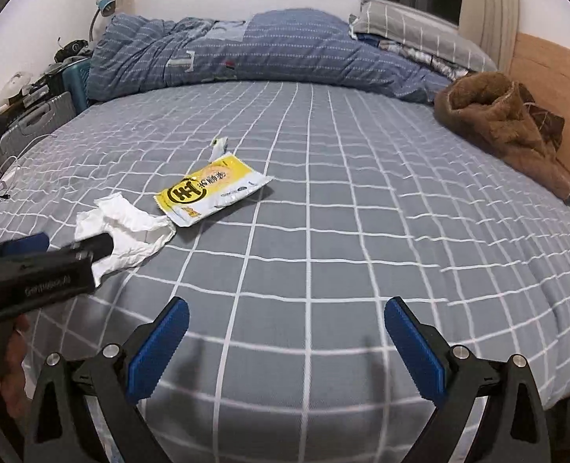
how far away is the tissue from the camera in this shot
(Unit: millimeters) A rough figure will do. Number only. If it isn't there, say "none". 202
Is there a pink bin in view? no
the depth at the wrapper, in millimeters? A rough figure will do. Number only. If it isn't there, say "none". 249
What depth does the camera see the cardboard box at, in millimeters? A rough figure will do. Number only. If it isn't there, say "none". none
